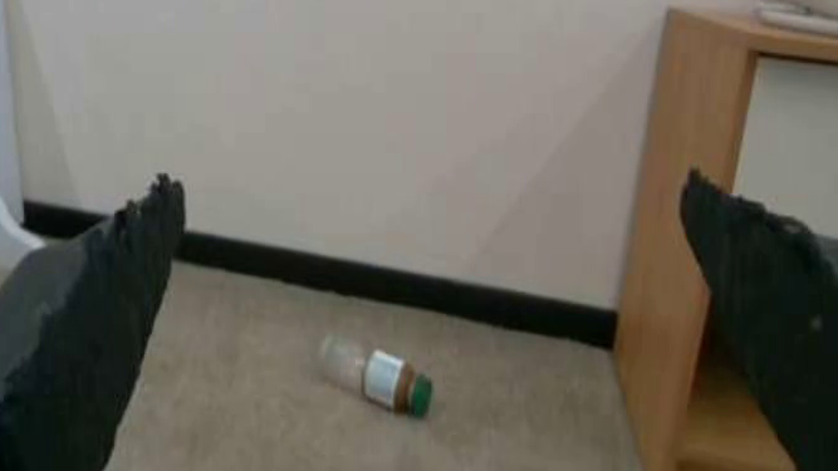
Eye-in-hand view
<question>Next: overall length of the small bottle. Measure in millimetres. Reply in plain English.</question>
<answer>Maybe 181 millimeters.</answer>
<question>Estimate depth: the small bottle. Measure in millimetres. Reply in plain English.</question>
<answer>It's 845 millimeters away.</answer>
